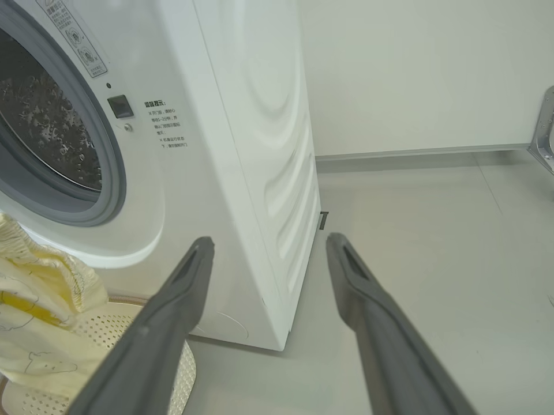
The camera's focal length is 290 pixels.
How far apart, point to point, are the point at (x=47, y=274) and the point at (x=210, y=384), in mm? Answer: about 340 millimeters
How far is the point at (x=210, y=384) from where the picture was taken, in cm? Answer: about 51.4 centimeters
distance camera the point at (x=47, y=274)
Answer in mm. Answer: about 340 millimeters
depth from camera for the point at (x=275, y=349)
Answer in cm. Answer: about 51.1 centimeters
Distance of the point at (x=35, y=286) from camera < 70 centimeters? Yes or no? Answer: yes
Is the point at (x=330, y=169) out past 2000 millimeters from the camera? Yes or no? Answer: no
